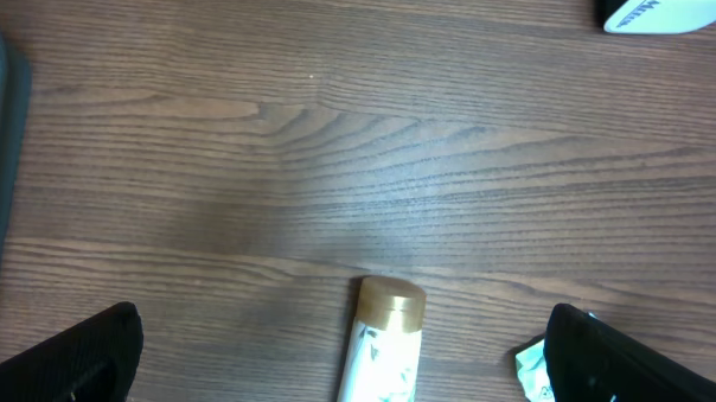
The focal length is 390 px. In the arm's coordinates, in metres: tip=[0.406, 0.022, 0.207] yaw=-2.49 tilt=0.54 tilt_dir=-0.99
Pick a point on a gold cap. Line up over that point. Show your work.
Gold cap: pixel (390, 299)
Going straight down, the gripper lands at: (325, 254)
Gap right in the image ≈ 0.043 m
Gap up in the image ≈ -0.026 m
Image right, in the arm's axes = (cos(yaw), sin(yaw)) = (cos(-2.49), sin(-2.49)) = (-0.795, -0.606)
Image up, in the arm's axes = (-sin(yaw), cos(yaw)) = (0.606, -0.795)
Move = gap right · image right + gap up · image up = 0.043 · (-0.795, -0.606) + (-0.026) · (0.606, -0.795) = (-0.050, -0.005) m
New position = tip + move = (0.406, 0.022) + (-0.050, -0.005) = (0.356, 0.017) m
Distance to move = √((-0.050)² + (-0.005)²) = 0.050 m
Lined up to begin with (within 0.02 m)? 0.050 ≥ 0.02, so no
